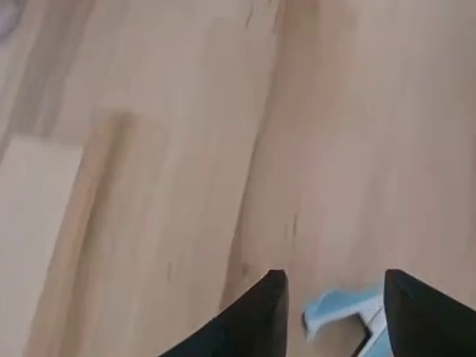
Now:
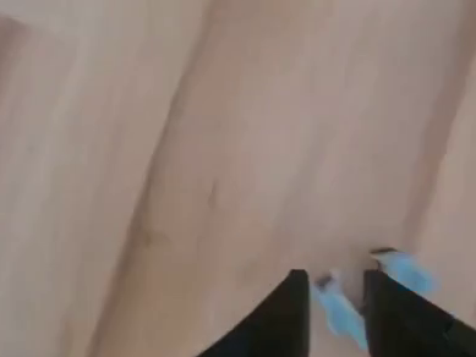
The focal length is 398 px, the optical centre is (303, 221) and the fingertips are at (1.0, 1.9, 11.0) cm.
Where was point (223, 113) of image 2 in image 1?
[294, 161]
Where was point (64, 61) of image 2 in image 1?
[165, 139]
